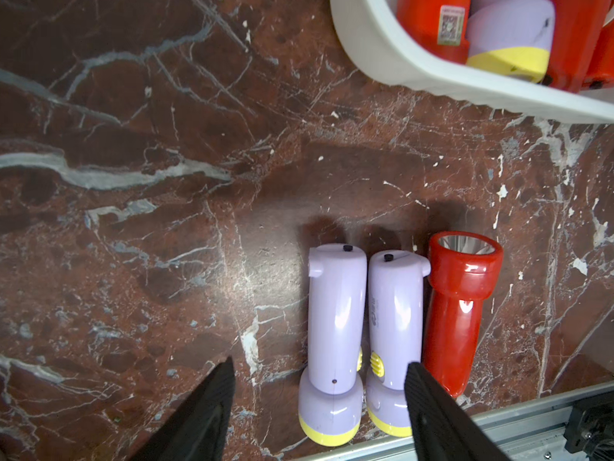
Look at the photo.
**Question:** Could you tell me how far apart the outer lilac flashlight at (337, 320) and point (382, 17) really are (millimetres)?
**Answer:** 139 millimetres.

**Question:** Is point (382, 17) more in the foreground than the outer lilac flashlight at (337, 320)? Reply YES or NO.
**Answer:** YES.

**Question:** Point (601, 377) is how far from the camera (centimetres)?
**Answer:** 29.6 centimetres.

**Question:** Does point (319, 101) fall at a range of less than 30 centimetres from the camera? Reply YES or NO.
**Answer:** YES.

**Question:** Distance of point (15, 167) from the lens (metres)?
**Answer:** 0.136 metres.

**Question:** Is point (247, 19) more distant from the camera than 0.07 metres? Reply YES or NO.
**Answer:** YES.

